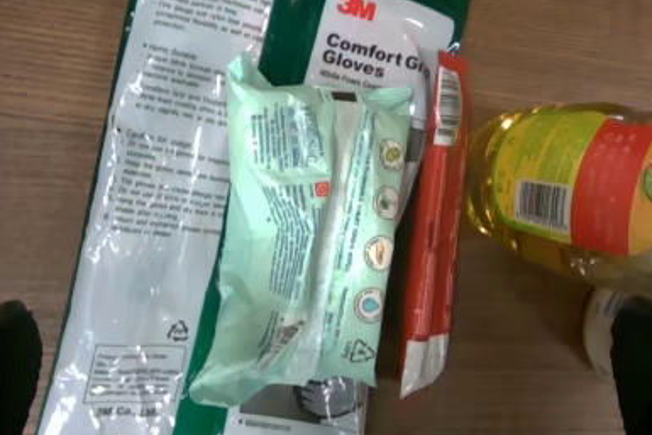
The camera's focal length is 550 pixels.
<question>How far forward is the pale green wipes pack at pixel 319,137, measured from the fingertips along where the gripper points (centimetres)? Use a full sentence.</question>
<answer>Measured along the approach axis, the fingertips are short of the pale green wipes pack at pixel 319,137 by 10.4 cm.</answer>
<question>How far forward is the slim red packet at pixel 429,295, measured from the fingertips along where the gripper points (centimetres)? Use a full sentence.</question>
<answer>Measured along the approach axis, the fingertips are short of the slim red packet at pixel 429,295 by 10.7 cm.</answer>
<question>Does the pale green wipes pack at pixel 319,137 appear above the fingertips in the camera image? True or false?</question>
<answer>True.</answer>
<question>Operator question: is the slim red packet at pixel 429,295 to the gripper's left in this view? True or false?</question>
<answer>False</answer>
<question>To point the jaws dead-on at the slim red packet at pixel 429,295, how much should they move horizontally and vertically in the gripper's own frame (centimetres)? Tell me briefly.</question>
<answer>It's 4.3 cm right and 8.9 cm down.</answer>
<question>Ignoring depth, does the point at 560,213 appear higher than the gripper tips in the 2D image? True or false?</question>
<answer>True.</answer>
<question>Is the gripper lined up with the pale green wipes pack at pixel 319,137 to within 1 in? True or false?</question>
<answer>True</answer>
